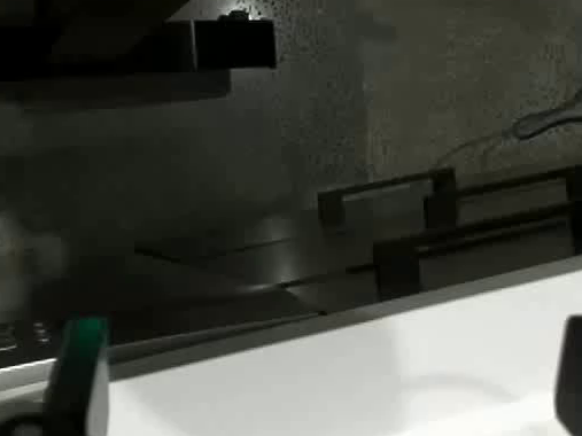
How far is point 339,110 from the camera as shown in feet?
4.973

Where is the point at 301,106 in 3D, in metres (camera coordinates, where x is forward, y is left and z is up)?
(1.488, -0.014, 0.194)

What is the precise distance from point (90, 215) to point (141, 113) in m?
0.189

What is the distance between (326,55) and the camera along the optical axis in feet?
4.939

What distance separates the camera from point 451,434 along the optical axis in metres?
0.564

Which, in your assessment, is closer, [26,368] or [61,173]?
[26,368]

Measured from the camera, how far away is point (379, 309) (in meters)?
0.571

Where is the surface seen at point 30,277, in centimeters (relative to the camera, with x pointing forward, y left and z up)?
(131.3, 42.0, -9.5)

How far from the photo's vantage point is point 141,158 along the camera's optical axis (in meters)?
1.378

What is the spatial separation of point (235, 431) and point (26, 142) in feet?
3.019

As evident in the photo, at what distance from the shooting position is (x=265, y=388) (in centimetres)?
51.9

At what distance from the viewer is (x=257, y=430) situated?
20.34 inches

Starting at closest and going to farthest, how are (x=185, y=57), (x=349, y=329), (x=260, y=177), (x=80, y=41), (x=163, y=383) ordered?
(x=163, y=383) → (x=349, y=329) → (x=80, y=41) → (x=185, y=57) → (x=260, y=177)

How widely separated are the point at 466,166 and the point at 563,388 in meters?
1.479

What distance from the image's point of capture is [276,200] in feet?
4.830

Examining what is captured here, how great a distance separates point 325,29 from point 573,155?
55.9 centimetres

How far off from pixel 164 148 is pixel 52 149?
0.613 feet

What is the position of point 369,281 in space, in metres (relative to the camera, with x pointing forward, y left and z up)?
(0.671, -0.059, -0.050)

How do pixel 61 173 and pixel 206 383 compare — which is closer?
pixel 206 383

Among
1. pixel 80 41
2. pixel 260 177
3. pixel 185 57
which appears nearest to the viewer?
pixel 80 41

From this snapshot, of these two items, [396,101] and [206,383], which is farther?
[396,101]

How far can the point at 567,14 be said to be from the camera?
1.695 meters

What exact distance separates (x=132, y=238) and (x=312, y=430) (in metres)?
0.896
